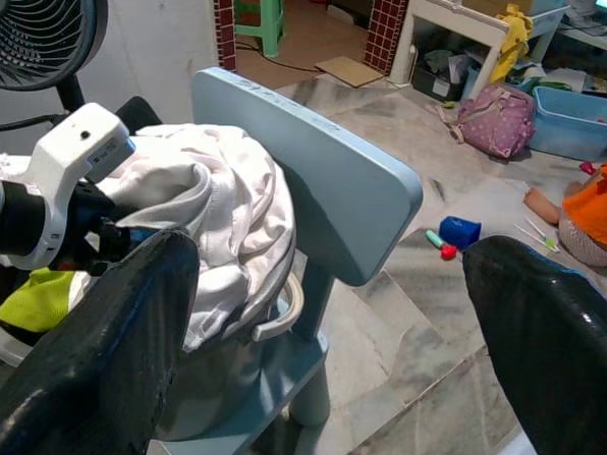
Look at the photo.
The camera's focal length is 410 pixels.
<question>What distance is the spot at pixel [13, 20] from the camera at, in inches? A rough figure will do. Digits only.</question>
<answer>23</answer>
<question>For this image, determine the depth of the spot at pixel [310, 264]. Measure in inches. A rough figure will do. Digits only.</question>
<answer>24</answer>
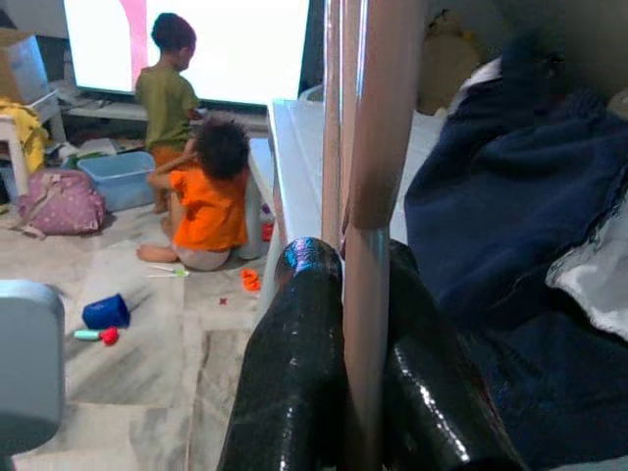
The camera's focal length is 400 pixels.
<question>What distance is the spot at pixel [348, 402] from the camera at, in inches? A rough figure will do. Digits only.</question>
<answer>2</answer>
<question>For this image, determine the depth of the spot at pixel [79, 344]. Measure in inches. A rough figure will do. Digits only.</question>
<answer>44</answer>
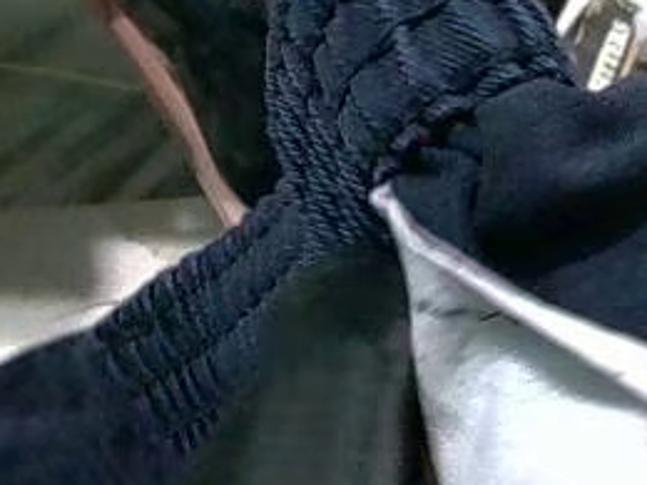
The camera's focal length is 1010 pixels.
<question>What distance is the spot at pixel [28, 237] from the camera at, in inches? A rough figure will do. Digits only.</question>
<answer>43</answer>
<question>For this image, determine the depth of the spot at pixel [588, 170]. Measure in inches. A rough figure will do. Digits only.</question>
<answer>3</answer>
